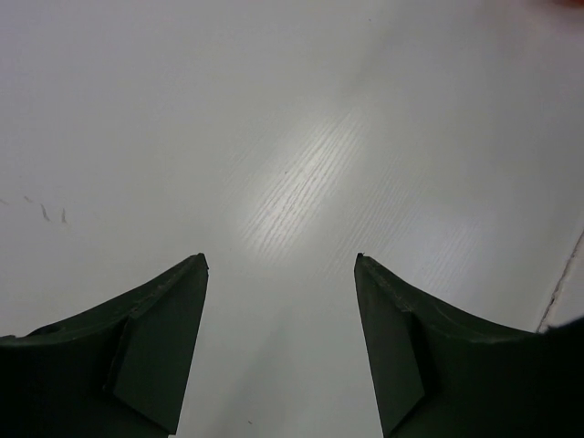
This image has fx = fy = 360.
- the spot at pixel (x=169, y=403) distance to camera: 10.6 cm.
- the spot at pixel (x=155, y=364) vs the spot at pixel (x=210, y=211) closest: The spot at pixel (x=155, y=364).
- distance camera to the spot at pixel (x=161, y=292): 10.1 cm.
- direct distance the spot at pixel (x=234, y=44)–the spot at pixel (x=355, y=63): 13.7 cm.
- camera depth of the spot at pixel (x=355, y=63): 40.9 cm.
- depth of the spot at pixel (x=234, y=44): 39.2 cm.
